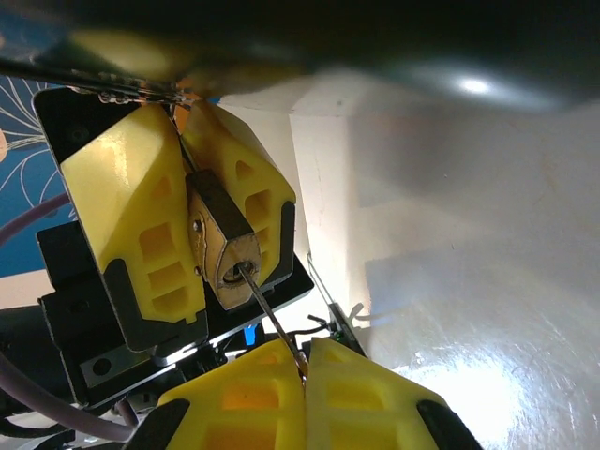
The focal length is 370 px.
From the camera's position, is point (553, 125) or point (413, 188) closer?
point (553, 125)

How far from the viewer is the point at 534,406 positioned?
147mm

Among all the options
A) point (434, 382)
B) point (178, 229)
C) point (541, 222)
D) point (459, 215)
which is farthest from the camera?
point (434, 382)

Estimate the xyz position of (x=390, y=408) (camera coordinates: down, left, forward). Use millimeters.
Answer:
(31, -16, 61)

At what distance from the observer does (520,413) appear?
6.20 inches

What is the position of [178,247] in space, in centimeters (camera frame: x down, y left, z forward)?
(0.6, 3.1, 9.7)

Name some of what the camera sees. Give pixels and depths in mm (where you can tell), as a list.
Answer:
- padlock (222,246): 87 mm
- key (278,327)

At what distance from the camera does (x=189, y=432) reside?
55mm

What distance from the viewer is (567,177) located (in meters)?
0.112

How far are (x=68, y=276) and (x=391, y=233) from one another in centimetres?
20.6

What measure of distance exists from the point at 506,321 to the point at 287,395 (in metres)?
0.129

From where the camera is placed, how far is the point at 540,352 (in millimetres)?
138

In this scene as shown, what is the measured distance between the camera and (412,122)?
0.672 ft

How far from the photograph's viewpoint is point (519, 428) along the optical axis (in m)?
0.160

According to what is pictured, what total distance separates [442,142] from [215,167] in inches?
5.02

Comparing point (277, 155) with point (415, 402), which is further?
point (277, 155)

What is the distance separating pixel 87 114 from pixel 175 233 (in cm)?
10.9

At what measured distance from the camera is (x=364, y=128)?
0.943 feet
